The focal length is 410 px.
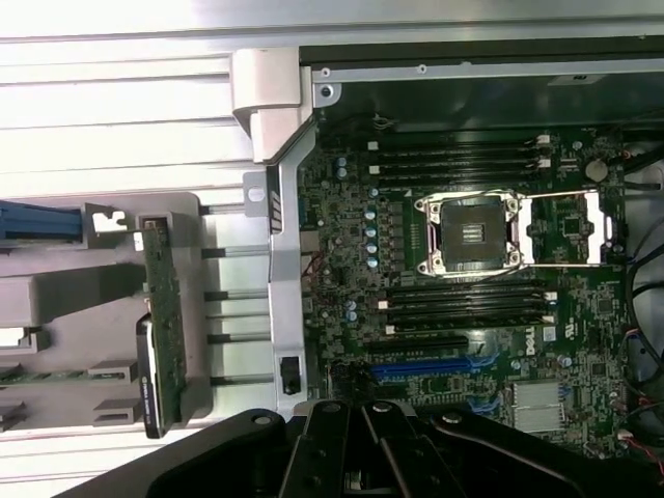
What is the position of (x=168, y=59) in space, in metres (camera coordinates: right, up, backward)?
(-0.148, 0.176, -0.368)

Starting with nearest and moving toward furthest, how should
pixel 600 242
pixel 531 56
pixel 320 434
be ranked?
pixel 320 434 < pixel 531 56 < pixel 600 242

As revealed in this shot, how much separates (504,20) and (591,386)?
1.139 ft

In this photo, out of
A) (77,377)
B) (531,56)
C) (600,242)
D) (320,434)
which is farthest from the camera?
(77,377)

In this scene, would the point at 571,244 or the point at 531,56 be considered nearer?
the point at 531,56

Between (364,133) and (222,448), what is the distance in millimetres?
299

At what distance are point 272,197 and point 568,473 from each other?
180 millimetres

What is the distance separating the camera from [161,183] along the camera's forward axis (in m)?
0.372

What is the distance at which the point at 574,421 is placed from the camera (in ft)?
1.216

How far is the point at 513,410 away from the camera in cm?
36.6

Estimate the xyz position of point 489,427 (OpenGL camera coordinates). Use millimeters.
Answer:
(38, -42, -98)

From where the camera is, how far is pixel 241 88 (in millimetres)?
208

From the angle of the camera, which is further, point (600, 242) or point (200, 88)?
point (200, 88)

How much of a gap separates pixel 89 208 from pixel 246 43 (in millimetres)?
199

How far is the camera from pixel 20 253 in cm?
36.3

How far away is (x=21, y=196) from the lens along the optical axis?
0.369 meters

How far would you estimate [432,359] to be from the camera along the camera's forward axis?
1.194 ft

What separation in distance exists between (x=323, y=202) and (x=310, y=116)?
5.78 inches

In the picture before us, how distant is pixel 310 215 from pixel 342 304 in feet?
0.272

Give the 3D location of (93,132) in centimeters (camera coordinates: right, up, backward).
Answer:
(-21.6, 11.1, -36.8)

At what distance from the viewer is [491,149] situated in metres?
0.357

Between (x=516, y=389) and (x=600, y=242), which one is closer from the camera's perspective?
(x=600, y=242)

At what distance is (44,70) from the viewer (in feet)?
1.200
